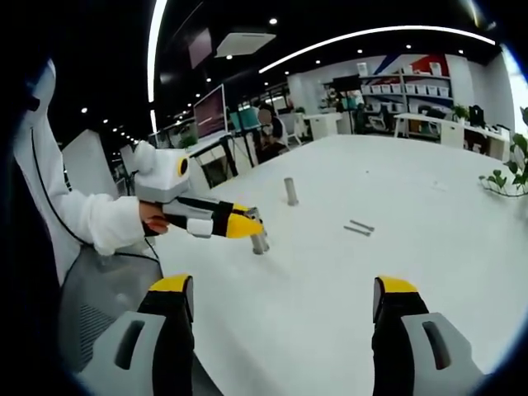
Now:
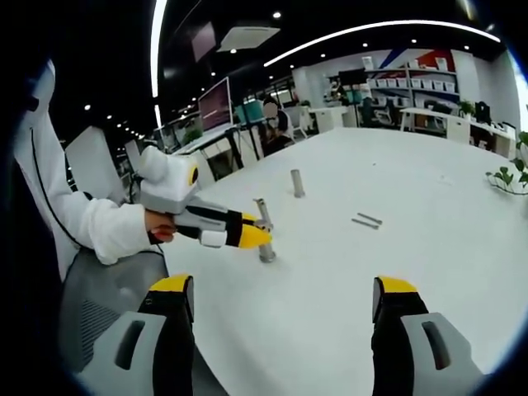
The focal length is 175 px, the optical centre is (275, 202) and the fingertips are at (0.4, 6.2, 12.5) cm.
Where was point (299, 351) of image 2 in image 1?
[295, 352]
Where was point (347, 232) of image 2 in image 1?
[341, 239]
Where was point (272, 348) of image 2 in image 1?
[268, 349]
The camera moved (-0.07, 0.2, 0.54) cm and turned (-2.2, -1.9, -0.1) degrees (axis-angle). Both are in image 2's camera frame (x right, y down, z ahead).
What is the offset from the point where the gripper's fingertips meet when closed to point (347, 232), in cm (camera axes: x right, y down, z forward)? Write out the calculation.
Match in image 1: (341, 239)
Lens distortion: small
Without the rotation = (341, 239) rotated by (2.2, 1.9, 0.1) degrees = (347, 233)
Shift in y = 233 - 232 = 1 px, too small to triangulate
Estimated depth: about 26.9 cm
Right of the camera: about 12.0 cm
Down from the camera: about 5.0 cm
From the fingertips = (right, down, depth) - fingertips = (12.0, 5.0, 26.9) - (0.4, 6.2, 12.5) = (11.6, -1.2, 14.4) cm
Between the fingers? no
